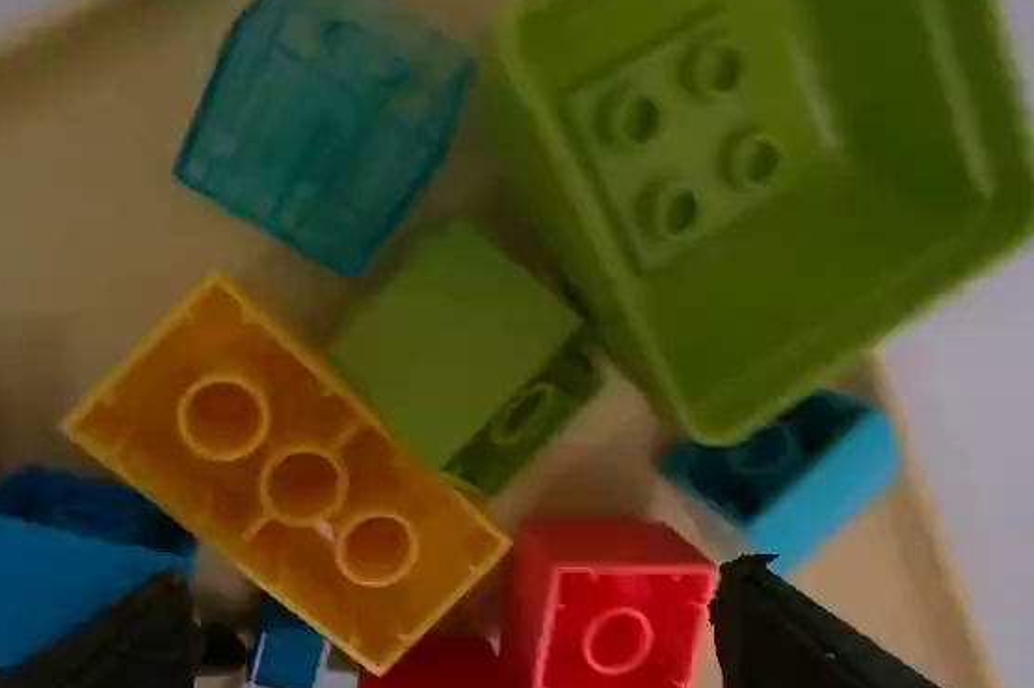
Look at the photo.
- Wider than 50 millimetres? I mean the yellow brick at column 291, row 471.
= no
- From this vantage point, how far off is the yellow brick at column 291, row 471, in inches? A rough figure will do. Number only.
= 5
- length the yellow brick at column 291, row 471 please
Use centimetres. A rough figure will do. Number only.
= 7
